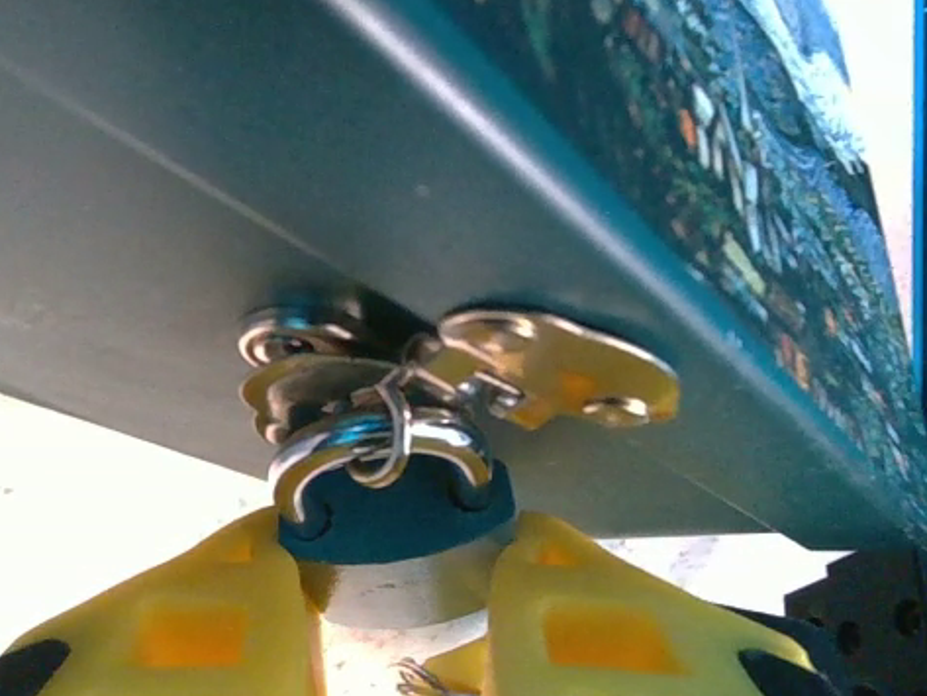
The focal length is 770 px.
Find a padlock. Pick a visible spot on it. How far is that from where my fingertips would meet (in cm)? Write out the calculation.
Where the fingertips would meet: pixel (400, 561), depth: about 9.3 cm
Padlock: pixel (400, 555), depth: about 7.6 cm
Forward = object depth - fingertip depth = 7.6 - 9.3 = -1.7 cm
Right of the fingertips: about 0.0 cm
Down from the fingertips: about -0.7 cm
Total distance = sqrt(forward^2 + right^2 + down^2) = sqrt((-1.7)^2 + 0.0^2 + (-0.7)^2) = 1.8 cm
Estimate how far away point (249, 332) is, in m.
0.079
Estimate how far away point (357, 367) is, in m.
0.078
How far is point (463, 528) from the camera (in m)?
0.079
